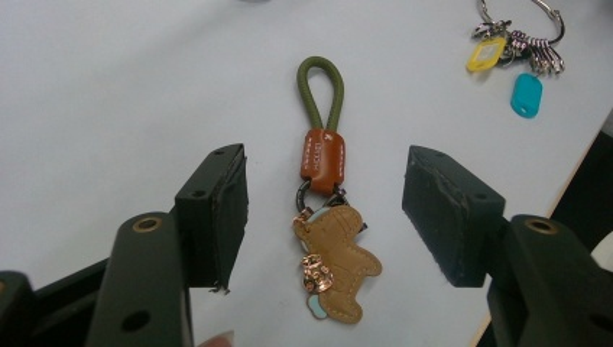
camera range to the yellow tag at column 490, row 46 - 10.3 inches
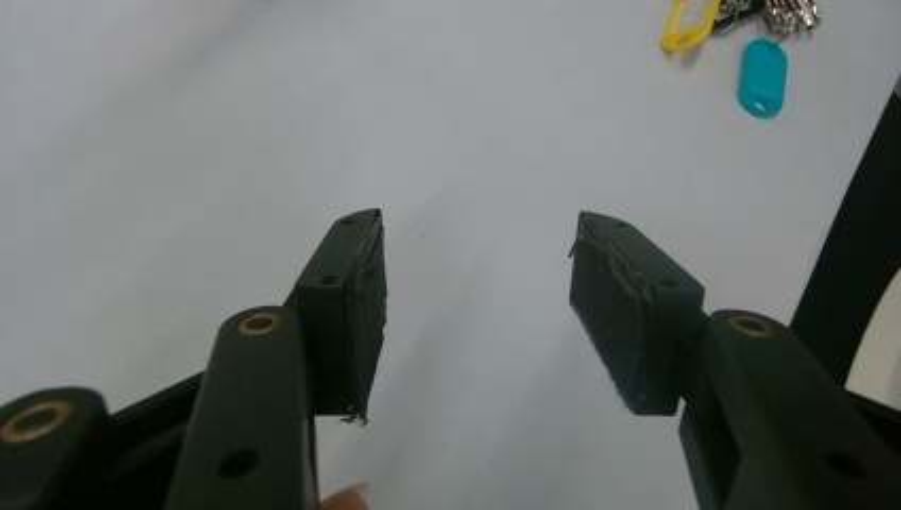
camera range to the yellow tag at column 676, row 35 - 8.8 inches
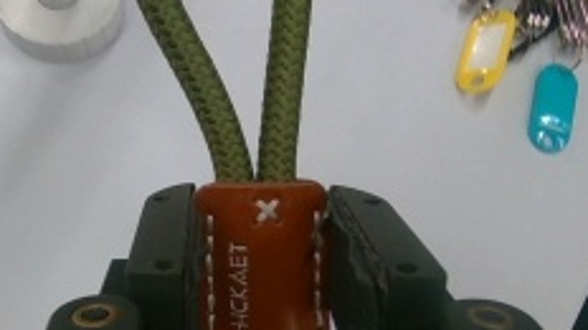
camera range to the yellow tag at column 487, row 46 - 10.7 inches
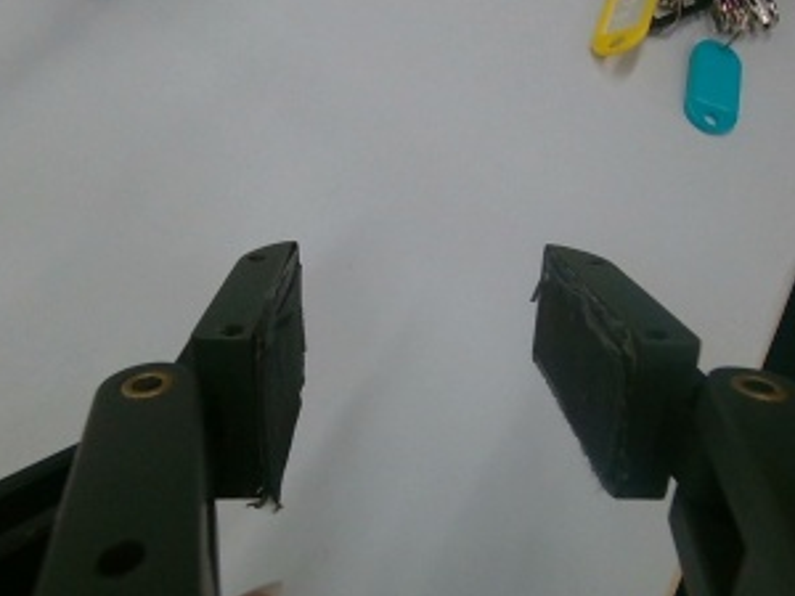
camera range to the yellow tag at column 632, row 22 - 8.9 inches
